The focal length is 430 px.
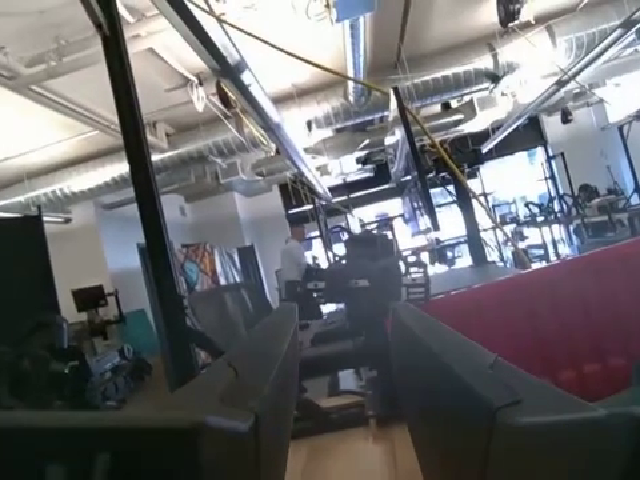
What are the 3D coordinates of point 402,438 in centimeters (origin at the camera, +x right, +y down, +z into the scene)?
(12.5, 30.2, 65.6)

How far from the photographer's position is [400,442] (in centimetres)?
64.6

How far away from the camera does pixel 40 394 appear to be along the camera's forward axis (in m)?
2.120

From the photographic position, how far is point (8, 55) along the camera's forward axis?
2957 mm

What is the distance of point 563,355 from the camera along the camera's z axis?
1.882 ft

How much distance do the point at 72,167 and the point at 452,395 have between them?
211.63 inches

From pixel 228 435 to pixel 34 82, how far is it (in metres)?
3.869

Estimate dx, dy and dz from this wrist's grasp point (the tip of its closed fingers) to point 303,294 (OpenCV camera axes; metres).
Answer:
(-0.033, 0.060, 0.526)

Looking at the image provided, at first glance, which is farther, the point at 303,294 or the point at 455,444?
the point at 303,294

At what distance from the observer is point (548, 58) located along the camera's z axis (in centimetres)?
406.7

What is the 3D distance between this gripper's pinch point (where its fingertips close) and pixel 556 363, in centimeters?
57.5

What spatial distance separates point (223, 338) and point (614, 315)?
1234 millimetres

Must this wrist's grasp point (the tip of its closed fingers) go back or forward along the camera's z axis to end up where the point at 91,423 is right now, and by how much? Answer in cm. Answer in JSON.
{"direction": "back", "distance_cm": 7.5}

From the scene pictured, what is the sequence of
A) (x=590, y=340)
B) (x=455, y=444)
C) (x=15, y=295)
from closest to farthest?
(x=455, y=444), (x=590, y=340), (x=15, y=295)

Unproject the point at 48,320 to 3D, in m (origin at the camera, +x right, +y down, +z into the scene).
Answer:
(-1.473, 0.437, 2.285)

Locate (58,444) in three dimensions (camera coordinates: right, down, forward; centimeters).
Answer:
(-2.1, 1.7, 3.4)

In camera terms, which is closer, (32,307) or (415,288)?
(415,288)

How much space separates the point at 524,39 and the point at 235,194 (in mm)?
3450

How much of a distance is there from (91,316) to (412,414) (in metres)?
6.470

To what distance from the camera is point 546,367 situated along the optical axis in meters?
0.576

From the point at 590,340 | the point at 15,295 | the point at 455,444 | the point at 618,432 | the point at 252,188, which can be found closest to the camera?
the point at 618,432

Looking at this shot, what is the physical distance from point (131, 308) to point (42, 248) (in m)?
3.561

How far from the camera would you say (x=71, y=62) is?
9.972ft

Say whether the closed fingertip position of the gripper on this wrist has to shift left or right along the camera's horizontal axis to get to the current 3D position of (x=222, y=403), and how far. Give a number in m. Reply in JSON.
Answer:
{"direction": "left", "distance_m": 0.021}

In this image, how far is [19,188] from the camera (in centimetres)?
464.0

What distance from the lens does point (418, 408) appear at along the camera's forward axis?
0.087 metres

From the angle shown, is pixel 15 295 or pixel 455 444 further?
pixel 15 295
